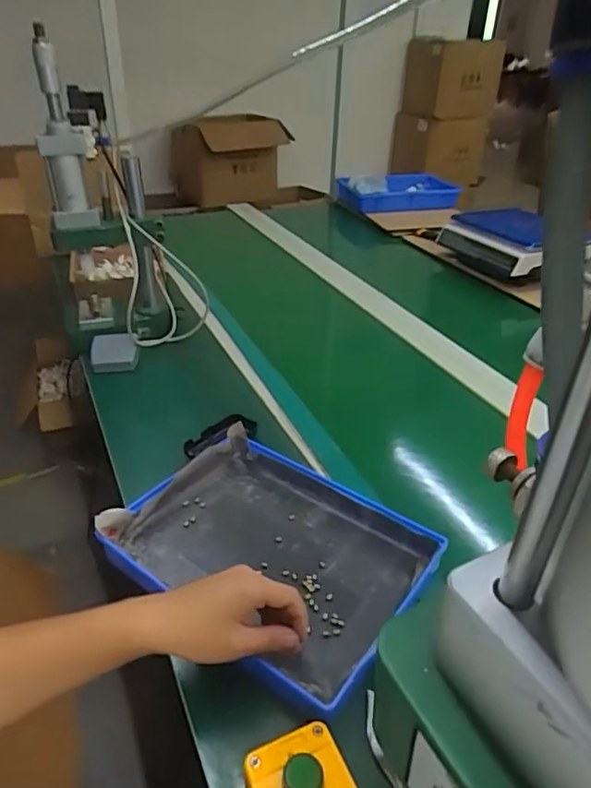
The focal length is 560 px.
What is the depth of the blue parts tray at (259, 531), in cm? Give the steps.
Endpoints: (99, 512), (349, 693)
Physical span ≈ 35.6 cm
Apparent span = sqrt((349 - 99)^2 + (693 - 512)^2) = 309 px
Depth = focal length * physical span / apparent span = 560 * 35.6 / 309 = 64.5 cm
